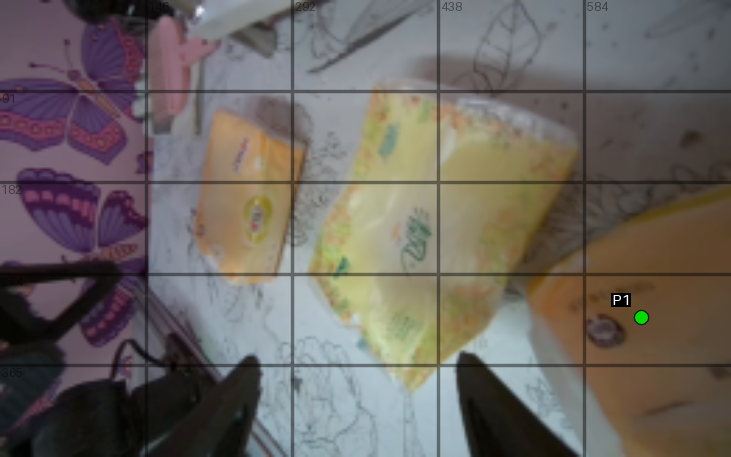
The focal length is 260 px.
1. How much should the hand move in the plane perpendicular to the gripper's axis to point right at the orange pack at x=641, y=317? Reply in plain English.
That's 8.8 cm right and 2.8 cm up.
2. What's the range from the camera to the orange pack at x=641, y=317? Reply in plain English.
Maybe 8.0 cm.
